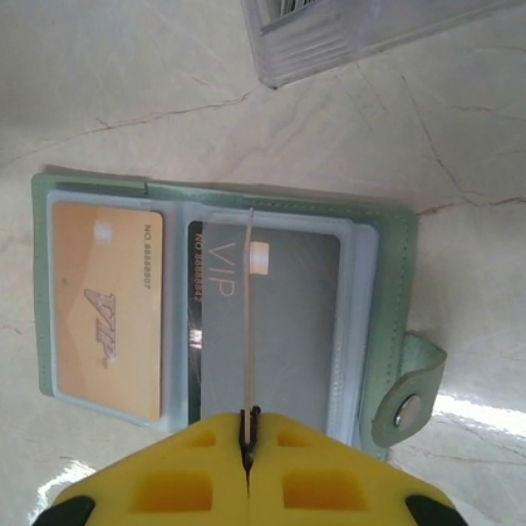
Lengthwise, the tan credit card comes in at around 0.086 metres.
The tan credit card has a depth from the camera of 0.196 metres.
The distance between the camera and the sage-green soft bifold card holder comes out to 0.190 metres.
